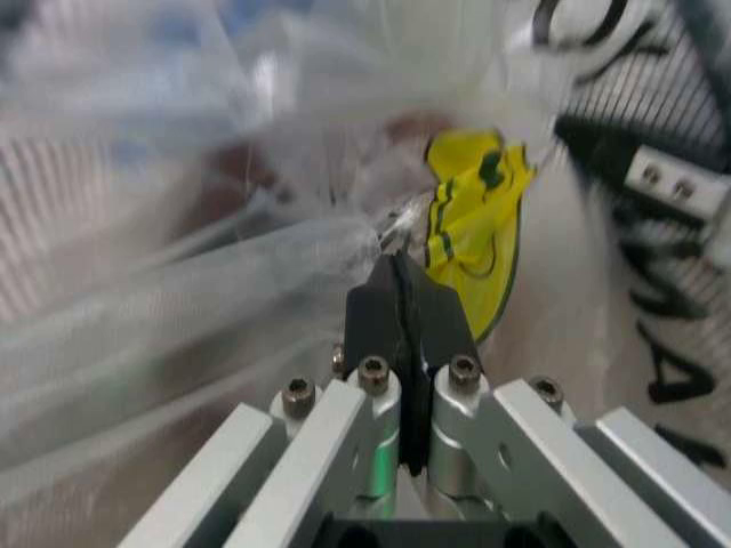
Which has the lower depth value, the yellow smiley located at (471, 217) or the point at (299, 468)?
The point at (299, 468).
Report the point-to-point distance between the point at (431, 402) and the yellow smiley located at (471, 217).
0.075 meters.
Is the point at (378, 349) more distant from the camera than 0.16 meters?
No.
